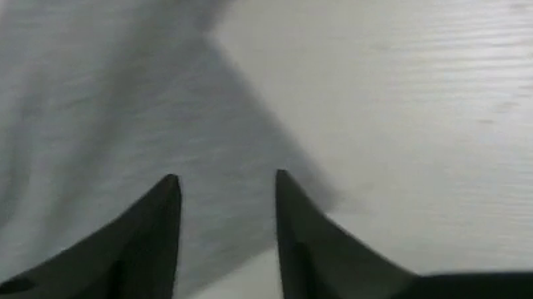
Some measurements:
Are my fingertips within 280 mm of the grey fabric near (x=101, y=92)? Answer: yes
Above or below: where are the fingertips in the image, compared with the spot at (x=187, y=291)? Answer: above
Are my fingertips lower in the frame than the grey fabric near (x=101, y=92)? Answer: yes
